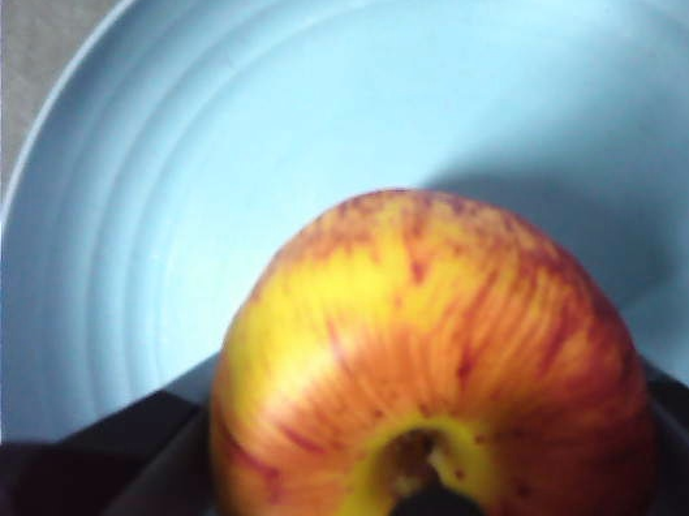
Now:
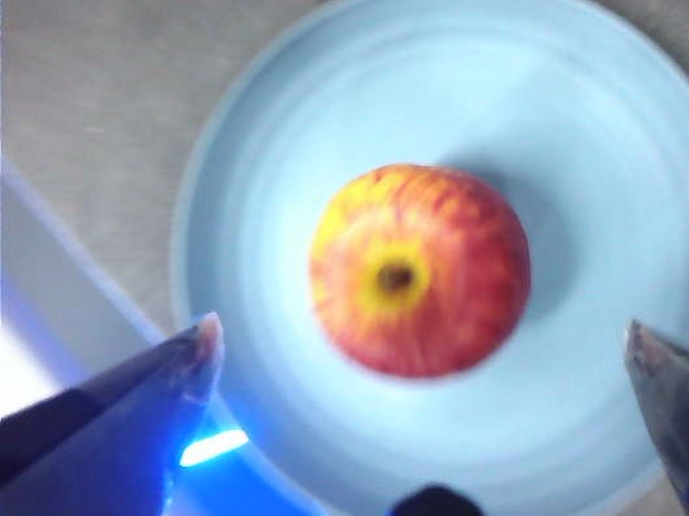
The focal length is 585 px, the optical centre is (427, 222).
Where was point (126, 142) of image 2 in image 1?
out of view
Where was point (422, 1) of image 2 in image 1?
out of view
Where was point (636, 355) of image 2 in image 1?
on the gripper
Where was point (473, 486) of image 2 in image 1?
out of view
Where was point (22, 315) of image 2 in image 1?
out of view
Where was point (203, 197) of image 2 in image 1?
[25, 239]
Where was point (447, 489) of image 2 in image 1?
out of view
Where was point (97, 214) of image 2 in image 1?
out of view
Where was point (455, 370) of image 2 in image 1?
out of view
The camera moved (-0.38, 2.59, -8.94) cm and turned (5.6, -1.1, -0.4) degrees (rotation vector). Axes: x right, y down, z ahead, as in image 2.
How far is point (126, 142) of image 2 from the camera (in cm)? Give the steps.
Same point in image 1: out of view, so can't triangulate
Depth ≈ 25.2 cm
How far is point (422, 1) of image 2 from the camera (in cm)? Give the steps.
Same point in image 1: out of view, so can't triangulate
Depth ≈ 21.2 cm
